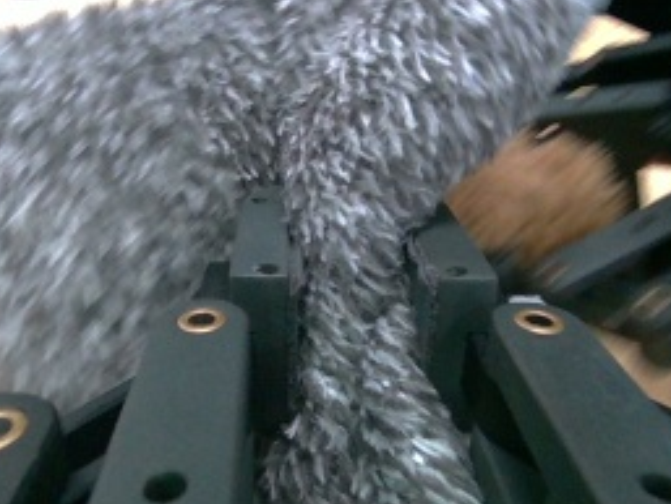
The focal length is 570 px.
| the spot at pixel column 142, row 84 depth (from camera) | 12.1 centimeters. |
| deeper of the spot at pixel column 202, row 424 and the spot at pixel column 635, row 325 | The spot at pixel column 635, row 325. |
| line length the spot at pixel column 635, row 325 to the spot at pixel column 142, row 84 | 12.0 centimeters. |
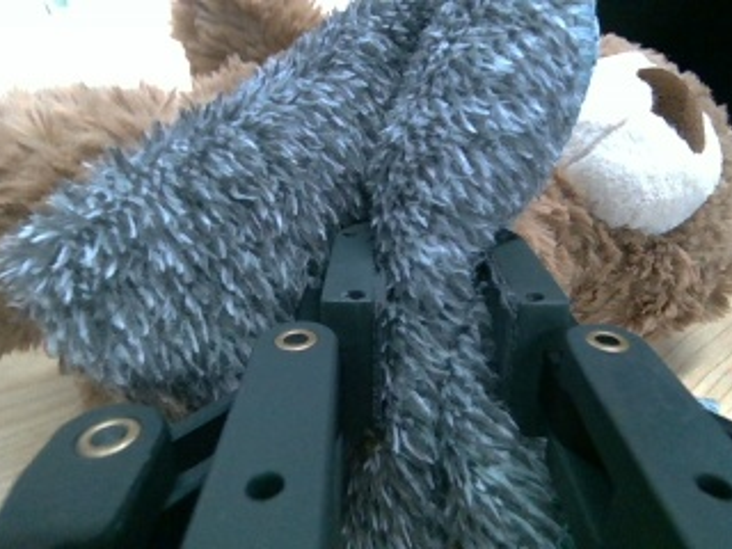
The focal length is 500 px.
| the spot at pixel column 458, row 94 depth (from camera) | 9.2 centimeters. |
| line length the spot at pixel column 193, row 369 to the spot at pixel column 490, row 435 | 5.6 centimeters. |
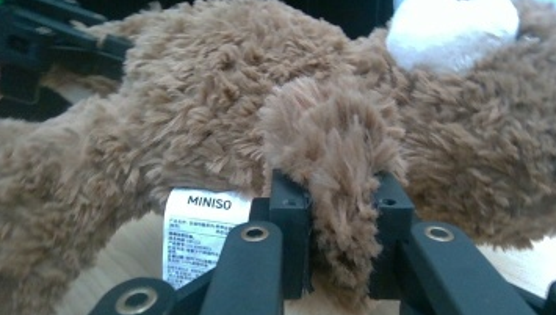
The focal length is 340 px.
| the spot at pixel column 66, row 173 depth (from camera) | 14.3 centimeters. |
| line length the spot at pixel column 328, row 275 to the spot at pixel column 90, row 206 | 11.5 centimeters. |
